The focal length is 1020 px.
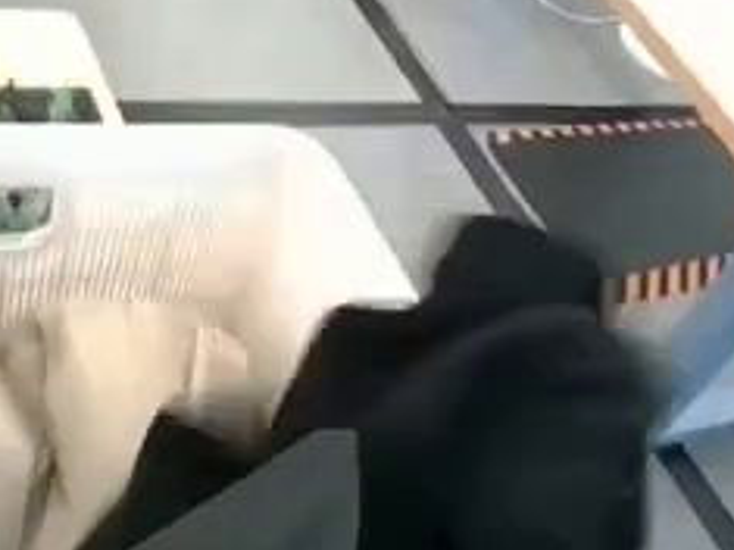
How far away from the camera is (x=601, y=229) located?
6.210ft

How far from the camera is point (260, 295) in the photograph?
0.44 metres

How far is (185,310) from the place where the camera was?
0.43 metres

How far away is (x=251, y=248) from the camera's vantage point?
43.4cm

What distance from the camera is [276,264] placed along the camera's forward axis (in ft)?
1.44

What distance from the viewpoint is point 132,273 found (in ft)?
1.37

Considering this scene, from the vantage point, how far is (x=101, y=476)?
370mm

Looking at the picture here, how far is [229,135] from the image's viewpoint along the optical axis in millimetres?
408

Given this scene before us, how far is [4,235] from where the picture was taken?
1.259 ft
